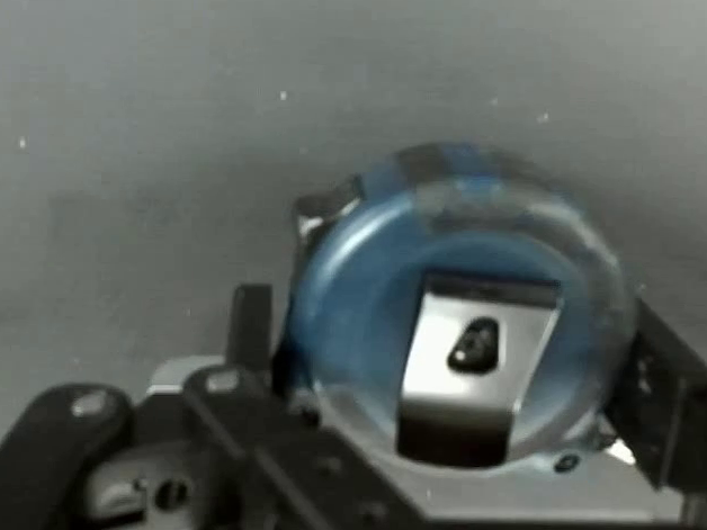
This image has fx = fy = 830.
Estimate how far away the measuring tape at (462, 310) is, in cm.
14.5
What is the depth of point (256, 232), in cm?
20.6
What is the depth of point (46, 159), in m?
0.20
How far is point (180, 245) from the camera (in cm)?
20.8
